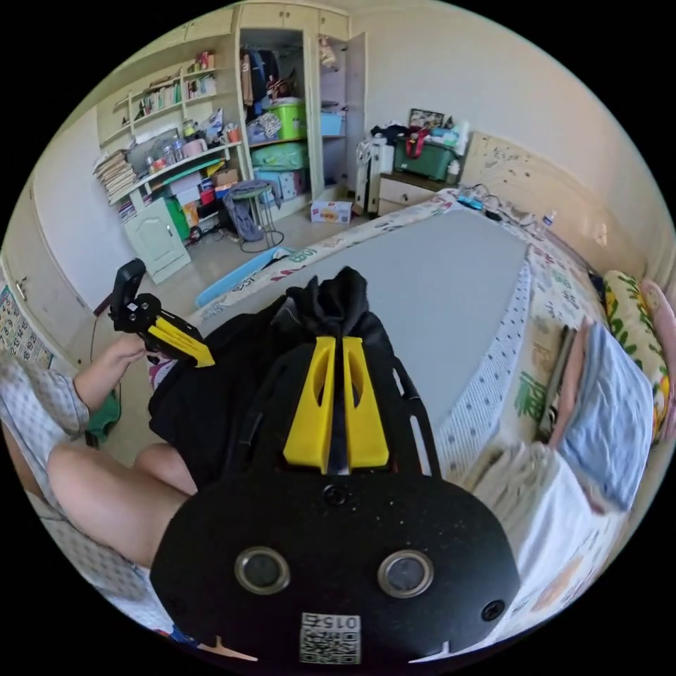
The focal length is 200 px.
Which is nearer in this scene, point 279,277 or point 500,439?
point 500,439

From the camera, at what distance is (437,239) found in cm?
79.9

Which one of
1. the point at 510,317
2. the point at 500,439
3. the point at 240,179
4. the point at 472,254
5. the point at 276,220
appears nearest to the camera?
the point at 500,439

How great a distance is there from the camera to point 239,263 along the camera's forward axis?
176.7 centimetres

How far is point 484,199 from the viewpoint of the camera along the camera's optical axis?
120.8 cm

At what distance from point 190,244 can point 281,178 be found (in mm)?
1534

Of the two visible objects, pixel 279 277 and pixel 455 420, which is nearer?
pixel 455 420

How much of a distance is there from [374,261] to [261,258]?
78.9cm

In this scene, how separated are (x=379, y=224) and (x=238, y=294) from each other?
2.558 ft

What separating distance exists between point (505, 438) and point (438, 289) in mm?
473

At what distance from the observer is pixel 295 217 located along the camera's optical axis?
2.336m

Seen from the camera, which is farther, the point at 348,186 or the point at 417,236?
the point at 348,186

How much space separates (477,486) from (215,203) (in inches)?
131.58

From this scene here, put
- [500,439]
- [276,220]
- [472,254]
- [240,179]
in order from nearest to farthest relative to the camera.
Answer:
[500,439], [472,254], [240,179], [276,220]

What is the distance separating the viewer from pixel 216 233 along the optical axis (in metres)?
2.268

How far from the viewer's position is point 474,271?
655mm

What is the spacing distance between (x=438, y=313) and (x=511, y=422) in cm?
35.3

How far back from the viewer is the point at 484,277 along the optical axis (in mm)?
636

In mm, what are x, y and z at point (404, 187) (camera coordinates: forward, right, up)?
(1590, 651, 1587)

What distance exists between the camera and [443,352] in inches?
17.73

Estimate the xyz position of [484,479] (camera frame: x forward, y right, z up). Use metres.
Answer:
(0.271, 0.282, -0.266)

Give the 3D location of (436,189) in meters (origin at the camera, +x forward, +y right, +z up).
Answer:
(1.435, 0.929, 1.483)

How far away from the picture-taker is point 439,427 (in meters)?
0.352
